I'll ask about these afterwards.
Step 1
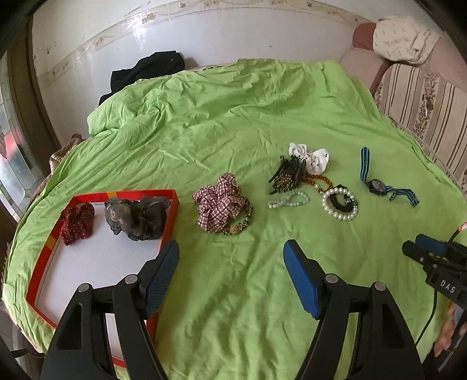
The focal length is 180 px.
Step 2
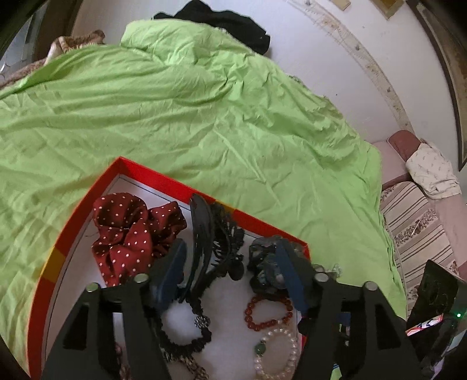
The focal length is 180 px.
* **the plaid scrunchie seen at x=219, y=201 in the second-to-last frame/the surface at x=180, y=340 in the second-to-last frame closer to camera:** The surface at x=180, y=340 in the second-to-last frame.
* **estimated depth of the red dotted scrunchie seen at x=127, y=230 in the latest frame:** 11.2 centimetres.
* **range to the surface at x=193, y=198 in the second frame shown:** 16.8 centimetres.
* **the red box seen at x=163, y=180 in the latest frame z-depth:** 16.8 centimetres.
